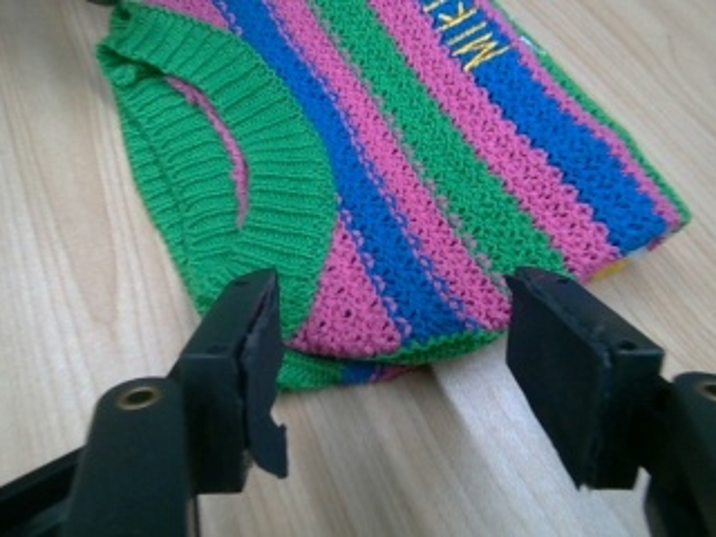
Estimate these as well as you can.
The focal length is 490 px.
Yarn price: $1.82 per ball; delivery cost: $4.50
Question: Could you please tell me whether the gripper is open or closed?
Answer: It is open.

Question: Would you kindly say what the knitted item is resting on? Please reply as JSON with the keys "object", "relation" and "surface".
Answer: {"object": "knitted item", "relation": "on", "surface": "light wood-grain surface"}

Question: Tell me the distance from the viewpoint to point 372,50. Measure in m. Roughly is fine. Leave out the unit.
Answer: 0.16

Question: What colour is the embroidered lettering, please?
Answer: Yellow.

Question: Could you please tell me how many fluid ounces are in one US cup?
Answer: There are 8 US fluid ounces in one US cup.

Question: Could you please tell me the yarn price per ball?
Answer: $1.82 per ball

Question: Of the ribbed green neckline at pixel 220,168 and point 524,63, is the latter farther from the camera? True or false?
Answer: True

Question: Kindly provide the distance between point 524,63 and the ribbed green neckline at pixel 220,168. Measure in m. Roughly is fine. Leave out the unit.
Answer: 0.10

